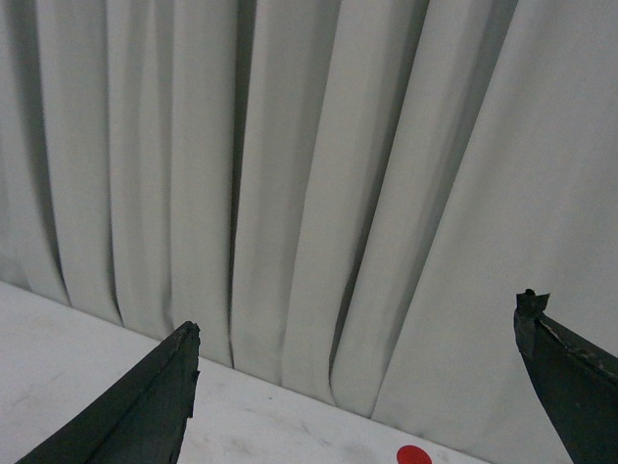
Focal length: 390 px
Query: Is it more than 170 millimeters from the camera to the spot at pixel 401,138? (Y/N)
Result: Y
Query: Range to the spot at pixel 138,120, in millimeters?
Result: I'd estimate 514 millimeters.
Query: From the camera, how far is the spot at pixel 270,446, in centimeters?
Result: 49.1 centimeters.
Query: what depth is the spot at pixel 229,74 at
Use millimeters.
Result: 450 millimeters.
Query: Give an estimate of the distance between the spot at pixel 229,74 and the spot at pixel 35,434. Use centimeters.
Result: Roughly 48.8 centimeters in a straight line.
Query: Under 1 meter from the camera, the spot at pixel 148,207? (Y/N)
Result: Y
